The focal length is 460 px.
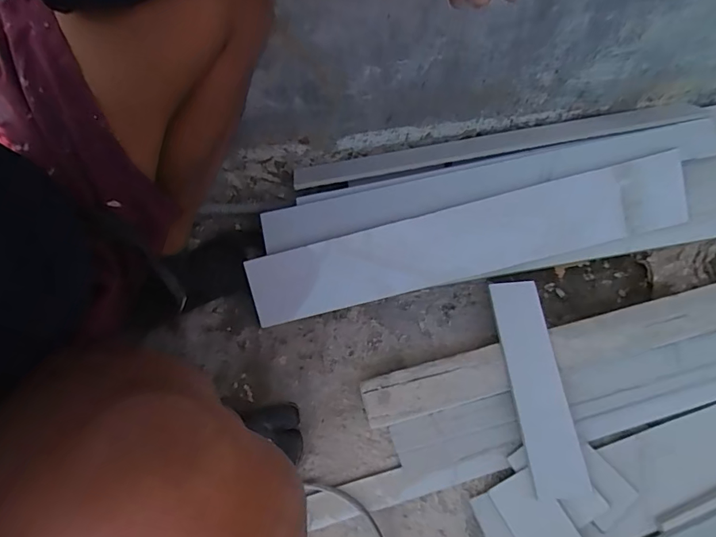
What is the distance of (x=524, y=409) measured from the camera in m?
0.536

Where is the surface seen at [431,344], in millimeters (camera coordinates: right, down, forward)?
(97, 99, 601)

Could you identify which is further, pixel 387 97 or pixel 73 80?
pixel 387 97

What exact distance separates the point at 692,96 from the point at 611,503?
579mm

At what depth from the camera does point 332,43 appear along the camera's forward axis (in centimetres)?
51.3

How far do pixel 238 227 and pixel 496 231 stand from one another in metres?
0.365

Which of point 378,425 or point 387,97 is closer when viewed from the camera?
point 378,425

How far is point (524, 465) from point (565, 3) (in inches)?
20.43

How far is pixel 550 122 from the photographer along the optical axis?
69.3 cm

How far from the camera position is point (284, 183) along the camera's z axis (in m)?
0.689

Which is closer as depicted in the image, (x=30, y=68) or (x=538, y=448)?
(x=30, y=68)

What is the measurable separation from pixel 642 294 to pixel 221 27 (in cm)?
59.9

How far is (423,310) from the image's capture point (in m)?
0.618

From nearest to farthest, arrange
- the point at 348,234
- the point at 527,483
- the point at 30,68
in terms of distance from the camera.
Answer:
the point at 30,68
the point at 527,483
the point at 348,234

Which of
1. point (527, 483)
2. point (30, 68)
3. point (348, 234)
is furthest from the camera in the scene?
point (348, 234)

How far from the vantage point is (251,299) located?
1.977 ft

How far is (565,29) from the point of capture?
21.51 inches

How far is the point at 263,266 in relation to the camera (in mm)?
601

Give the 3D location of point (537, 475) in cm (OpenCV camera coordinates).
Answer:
(19.4, 22.5, 49.8)

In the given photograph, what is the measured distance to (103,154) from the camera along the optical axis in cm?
37.7

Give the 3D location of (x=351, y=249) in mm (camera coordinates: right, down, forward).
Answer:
(-9, -26, 604)

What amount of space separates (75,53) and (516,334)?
53.3 cm

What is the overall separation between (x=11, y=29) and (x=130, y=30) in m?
0.095
